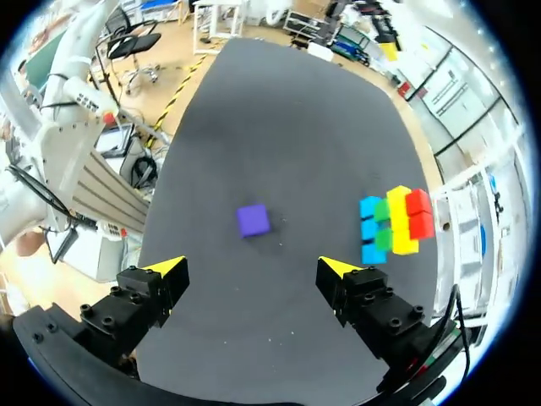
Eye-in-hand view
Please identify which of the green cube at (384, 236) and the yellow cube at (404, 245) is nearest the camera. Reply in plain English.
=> In the depth comparison of the green cube at (384, 236) and the yellow cube at (404, 245), the closer one is the yellow cube.
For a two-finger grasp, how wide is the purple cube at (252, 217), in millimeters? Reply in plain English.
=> To grasp the purple cube at (252, 217), the gripper must open about 32 mm.
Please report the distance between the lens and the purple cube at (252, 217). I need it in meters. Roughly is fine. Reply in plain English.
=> In this image, the depth of the purple cube at (252, 217) is roughly 0.19 m.
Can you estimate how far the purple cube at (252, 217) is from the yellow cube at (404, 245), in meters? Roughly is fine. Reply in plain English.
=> The distance of the yellow cube at (404, 245) from the purple cube at (252, 217) is about 0.20 m.
